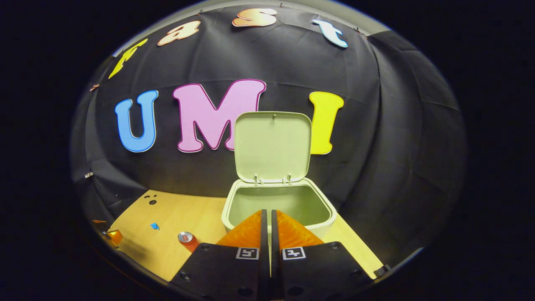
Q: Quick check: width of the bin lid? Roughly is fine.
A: 0.19 m
